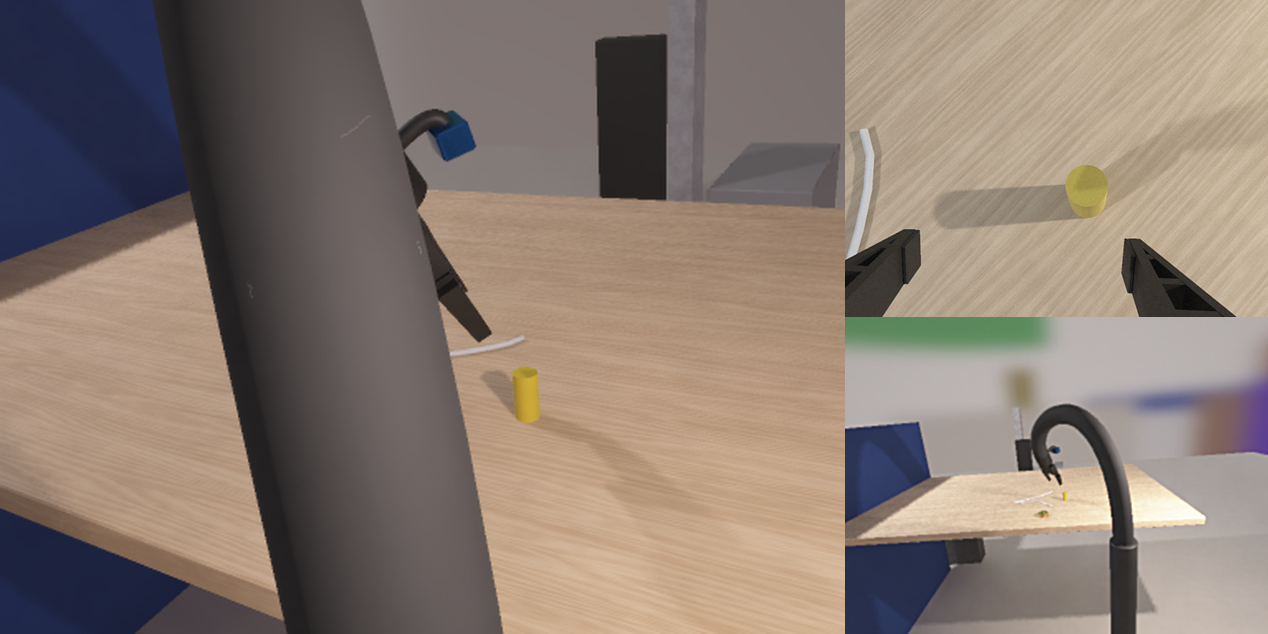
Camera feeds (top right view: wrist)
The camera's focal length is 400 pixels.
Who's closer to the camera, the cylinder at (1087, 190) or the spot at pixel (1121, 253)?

the cylinder at (1087, 190)

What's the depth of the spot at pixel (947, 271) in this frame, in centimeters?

24.6 cm

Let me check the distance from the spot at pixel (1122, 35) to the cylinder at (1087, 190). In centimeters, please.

13.1 cm

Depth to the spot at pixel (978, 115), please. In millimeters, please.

274 mm

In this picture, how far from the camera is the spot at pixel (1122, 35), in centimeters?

28.1 cm

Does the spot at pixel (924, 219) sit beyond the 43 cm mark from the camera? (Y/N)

N

